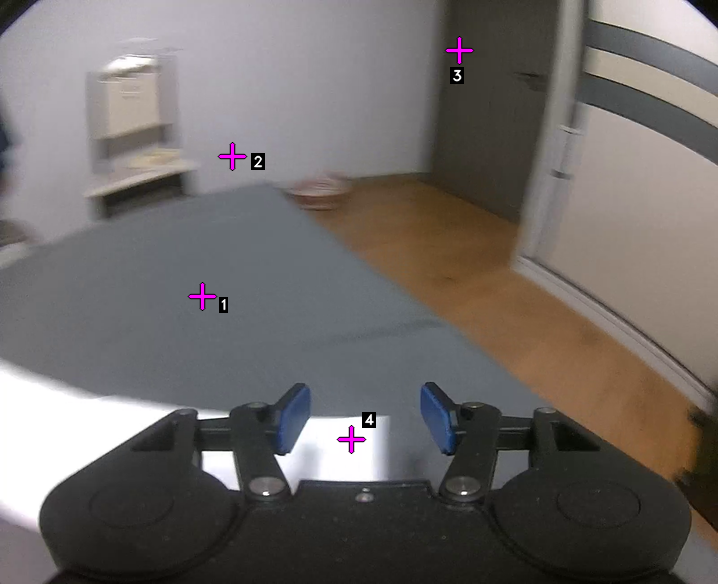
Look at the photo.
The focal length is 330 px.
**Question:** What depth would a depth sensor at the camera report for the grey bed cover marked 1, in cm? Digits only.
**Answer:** 30.2

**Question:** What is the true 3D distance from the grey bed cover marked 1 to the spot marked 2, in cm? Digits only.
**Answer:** 162.2

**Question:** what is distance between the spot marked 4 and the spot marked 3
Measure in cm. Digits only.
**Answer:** 250.2

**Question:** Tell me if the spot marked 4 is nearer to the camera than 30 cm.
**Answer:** Yes

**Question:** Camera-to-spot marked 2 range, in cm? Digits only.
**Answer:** 157.1

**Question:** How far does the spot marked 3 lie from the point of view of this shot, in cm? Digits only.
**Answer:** 170.4

